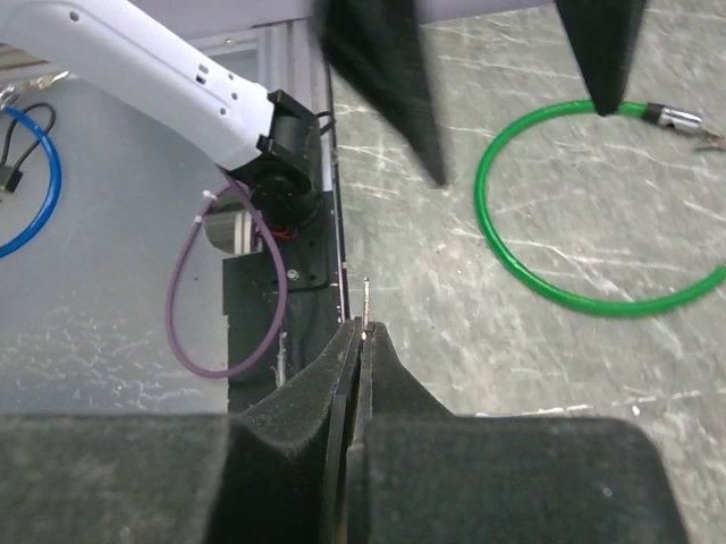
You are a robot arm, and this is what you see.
the surface at (280, 204) range from camera (cm)	48
the surface at (458, 290) distance to camera (cm)	50
depth reading for the surface at (70, 317) (cm)	55
depth of the surface at (693, 95) (cm)	55
